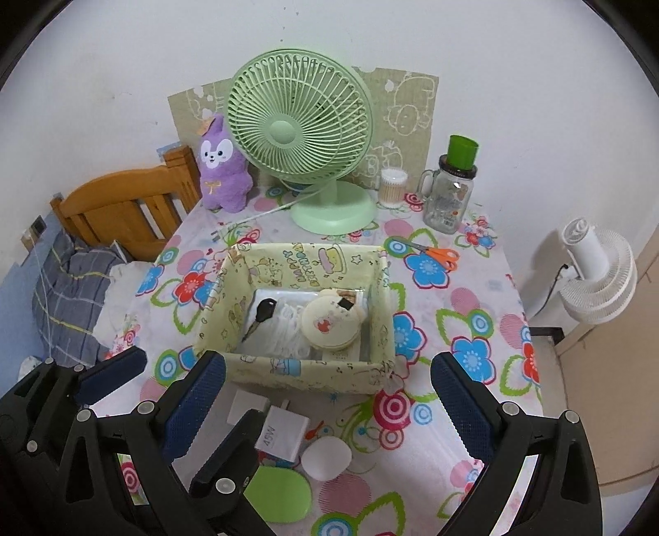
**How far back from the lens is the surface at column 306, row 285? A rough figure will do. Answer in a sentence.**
From the lens, the surface at column 306, row 285 is about 35 cm away.

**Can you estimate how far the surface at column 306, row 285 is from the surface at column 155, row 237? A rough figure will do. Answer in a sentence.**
In the real scene, the surface at column 155, row 237 and the surface at column 306, row 285 are separated by 75 cm, point to point.

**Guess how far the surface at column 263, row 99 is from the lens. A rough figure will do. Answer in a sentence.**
Relative to the camera, the surface at column 263, row 99 sits at a depth of 24 cm.

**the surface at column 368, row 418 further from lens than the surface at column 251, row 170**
no

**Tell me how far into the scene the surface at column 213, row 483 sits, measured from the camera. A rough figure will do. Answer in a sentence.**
Measured from the camera, the surface at column 213, row 483 is 6 cm away.

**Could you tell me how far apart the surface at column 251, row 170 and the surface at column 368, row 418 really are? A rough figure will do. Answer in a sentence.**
distance from the surface at column 251, row 170 to the surface at column 368, row 418 is roughly 57 cm

